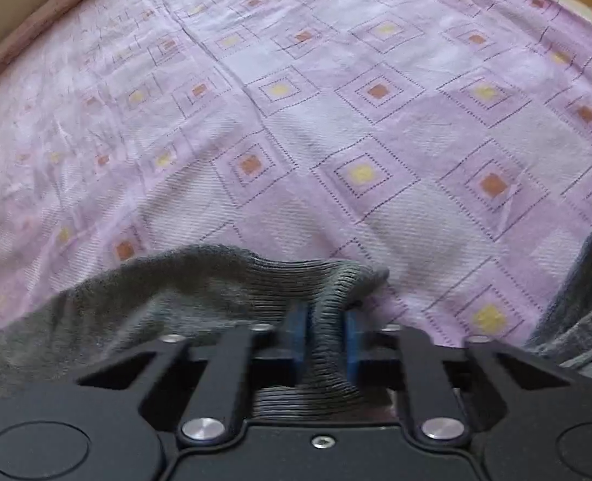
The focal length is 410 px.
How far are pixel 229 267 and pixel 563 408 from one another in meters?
0.131

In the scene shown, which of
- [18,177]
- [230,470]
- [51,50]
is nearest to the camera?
[230,470]

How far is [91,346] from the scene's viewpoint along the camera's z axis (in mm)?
171

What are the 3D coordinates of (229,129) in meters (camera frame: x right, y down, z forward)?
(-0.036, -0.059, 0.211)

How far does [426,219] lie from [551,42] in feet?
0.489

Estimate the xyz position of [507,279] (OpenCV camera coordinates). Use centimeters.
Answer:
(7.7, 1.5, 13.5)

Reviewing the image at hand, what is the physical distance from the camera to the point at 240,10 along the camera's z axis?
28.0 centimetres

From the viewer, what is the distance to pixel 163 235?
0.624 feet

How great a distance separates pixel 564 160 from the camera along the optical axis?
5.92 inches

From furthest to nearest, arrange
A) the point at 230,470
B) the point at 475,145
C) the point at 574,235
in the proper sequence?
the point at 475,145, the point at 574,235, the point at 230,470

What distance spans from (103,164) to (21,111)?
0.650 ft

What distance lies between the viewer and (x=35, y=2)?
1.375 ft

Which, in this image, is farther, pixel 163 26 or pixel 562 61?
pixel 163 26

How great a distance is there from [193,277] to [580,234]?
0.160m

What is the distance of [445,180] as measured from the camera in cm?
16.2

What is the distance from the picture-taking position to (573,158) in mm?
150

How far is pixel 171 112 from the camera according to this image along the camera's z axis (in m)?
0.237

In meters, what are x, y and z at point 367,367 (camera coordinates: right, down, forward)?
(0.016, 0.030, 0.091)

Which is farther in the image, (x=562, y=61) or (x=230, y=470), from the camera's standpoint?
(x=562, y=61)

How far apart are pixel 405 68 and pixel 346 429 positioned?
0.641 feet

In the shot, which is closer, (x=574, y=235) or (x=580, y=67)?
(x=574, y=235)

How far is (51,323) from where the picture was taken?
7.43 inches

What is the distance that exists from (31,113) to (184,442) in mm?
381
